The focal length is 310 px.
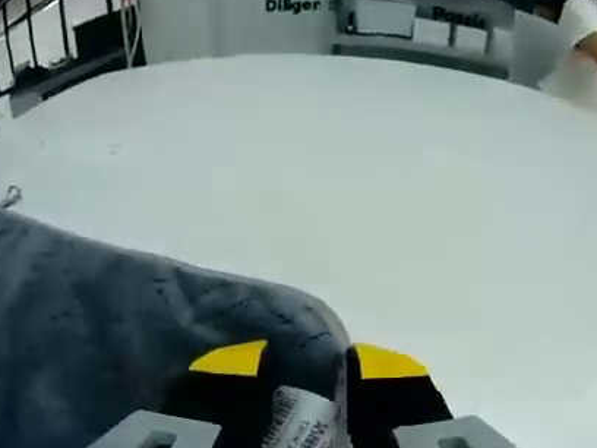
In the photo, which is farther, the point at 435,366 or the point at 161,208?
the point at 161,208

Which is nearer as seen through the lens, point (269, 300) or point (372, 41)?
point (269, 300)

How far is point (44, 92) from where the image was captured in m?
1.49

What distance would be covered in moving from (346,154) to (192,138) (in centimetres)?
16.8

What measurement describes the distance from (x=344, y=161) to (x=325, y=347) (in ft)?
0.60

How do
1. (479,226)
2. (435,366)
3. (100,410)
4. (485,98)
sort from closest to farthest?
(100,410) → (435,366) → (479,226) → (485,98)

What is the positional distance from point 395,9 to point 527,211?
1.93 metres

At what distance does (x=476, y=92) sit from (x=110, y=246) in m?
0.61

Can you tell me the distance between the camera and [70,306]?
132 millimetres

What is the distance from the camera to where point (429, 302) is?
14.7cm

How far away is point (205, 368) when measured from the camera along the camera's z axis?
0.09 metres

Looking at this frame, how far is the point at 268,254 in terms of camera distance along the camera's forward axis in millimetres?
179

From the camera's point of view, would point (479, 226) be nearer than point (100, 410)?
No

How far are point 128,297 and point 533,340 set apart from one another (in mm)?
211

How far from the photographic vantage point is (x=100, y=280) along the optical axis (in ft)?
0.48

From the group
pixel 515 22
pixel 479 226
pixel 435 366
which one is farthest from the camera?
pixel 515 22

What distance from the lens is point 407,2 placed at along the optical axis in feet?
4.89

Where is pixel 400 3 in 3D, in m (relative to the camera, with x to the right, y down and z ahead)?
(0.641, -1.363, 1.500)

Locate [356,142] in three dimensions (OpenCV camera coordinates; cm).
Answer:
(5.7, -8.0, 29.5)

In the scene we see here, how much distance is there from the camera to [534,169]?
0.26m

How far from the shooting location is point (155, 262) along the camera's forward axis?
0.16m

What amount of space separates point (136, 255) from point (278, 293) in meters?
0.09

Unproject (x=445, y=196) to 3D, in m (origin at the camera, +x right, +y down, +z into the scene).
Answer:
(0.114, -0.020, 0.221)
